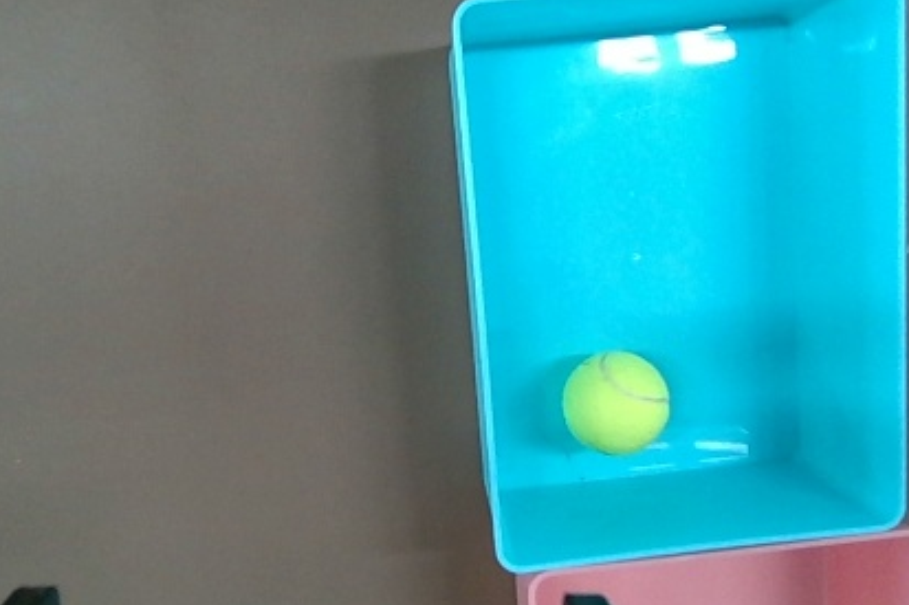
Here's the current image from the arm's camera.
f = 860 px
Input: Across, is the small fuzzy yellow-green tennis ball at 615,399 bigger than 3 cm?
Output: Yes
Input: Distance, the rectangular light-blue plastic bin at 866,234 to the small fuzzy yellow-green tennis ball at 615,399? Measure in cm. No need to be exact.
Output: 17 cm
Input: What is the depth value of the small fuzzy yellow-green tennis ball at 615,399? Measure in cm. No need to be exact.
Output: 53 cm
